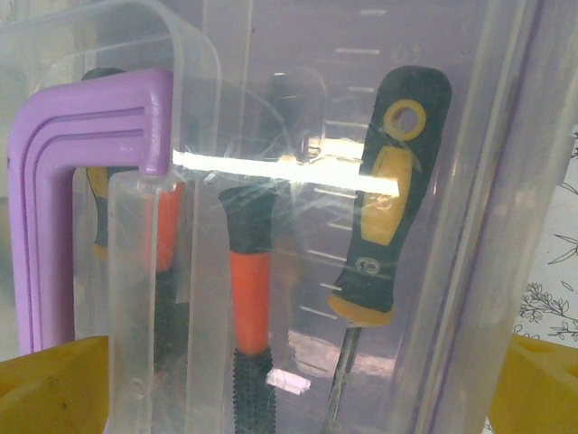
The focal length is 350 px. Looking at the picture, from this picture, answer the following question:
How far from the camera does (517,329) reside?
163 millimetres

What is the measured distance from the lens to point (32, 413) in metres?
0.064

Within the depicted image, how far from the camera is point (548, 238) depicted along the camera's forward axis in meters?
0.152

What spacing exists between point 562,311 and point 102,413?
0.181m

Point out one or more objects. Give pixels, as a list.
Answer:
- orange-black tool handle (248, 272)
- purple handle (63, 208)
- black-yellow screwdriver (384, 200)

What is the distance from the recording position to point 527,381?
2.87 inches

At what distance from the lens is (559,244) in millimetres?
151

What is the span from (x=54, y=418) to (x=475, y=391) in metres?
0.094

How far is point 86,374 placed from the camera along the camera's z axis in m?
0.080

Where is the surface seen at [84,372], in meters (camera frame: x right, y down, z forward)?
(-0.047, 0.035, 0.079)

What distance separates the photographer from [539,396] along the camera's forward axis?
7.0 centimetres

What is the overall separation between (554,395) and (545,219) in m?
0.102

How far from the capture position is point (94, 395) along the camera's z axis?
0.083 meters

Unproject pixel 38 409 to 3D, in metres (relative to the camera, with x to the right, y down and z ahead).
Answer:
(-0.047, 0.036, 0.065)
